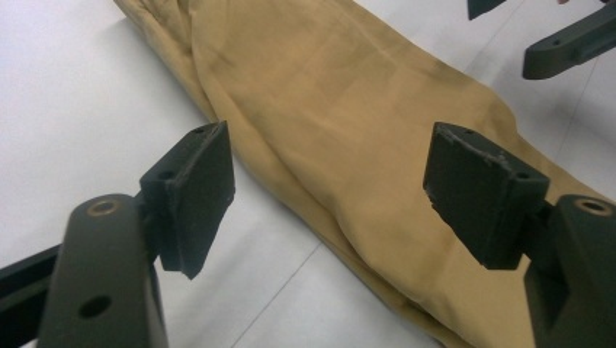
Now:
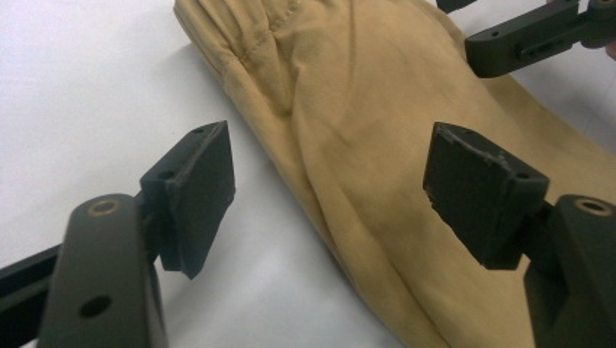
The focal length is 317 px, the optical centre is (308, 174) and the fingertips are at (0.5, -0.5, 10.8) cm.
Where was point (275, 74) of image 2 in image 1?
[178, 22]
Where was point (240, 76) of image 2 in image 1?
[153, 25]
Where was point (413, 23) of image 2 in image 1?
out of view
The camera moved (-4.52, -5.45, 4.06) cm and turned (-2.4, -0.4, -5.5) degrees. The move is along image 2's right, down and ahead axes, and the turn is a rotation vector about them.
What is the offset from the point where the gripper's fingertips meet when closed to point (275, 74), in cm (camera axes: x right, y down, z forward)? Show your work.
Same point in image 1: (178, 22)
Lens distortion: small
With the camera's turn undone = (178, 22) rotated by (2.4, 0.4, 5.5) degrees = (194, -6)
Parallax in x = 194 - 275 = -81 px
Pixels from centre = 194 - 308 = -114 px
Depth = (focal length · move right - pixels from centre · move ahead) / parallax = (317 · (-4.52) - (-114) · 4.06) / (-81) = (-1432.84 - (-462.84)) / (-81) = -970 / (-81) = 12.0 cm
Right of the camera = (x - centre x) · depth / focal length = (275 - 308) · 12.0 / 317 = -1.2 cm
Down from the camera = (y - centre y) · depth / focal length = (74 - 174) · 12.0 / 317 = -3.8 cm
From the fingertips = (right, down, depth) - fingertips = (-1.2, -3.8, 12.0) - (0.5, -0.5, 10.8) = (-1.7, -3.3, 1.2) cm
Is that point where the fingertips would close? no
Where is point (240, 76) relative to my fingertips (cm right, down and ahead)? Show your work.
Same point in image 1: (153, 25)
Lens distortion: small
With the camera's turn undone = (153, 25) rotated by (2.4, 0.4, 5.5) degrees = (168, -5)
Parallax in y = -5 - 76 = -81 px
Pixels from centre = -5 - 174 = -179 px
Depth = (focal length · move down - pixels from centre · move ahead) / parallax = (317 · (-5.45) - (-179) · 4.06) / (-81) = (-1727.65 - (-726.74)) / (-81) = -1000.91 / (-81) = 12.4 cm
Right of the camera = (x - centre x) · depth / focal length = (240 - 308) · 12.4 / 317 = -2.7 cm
Down from the camera = (y - centre y) · depth / focal length = (76 - 174) · 12.4 / 317 = -3.8 cm
From the fingertips = (right, down, depth) - fingertips = (-2.7, -3.8, 12.4) - (0.5, -0.5, 10.8) = (-3.2, -3.3, 1.6) cm
Is that point where the fingertips would close? no
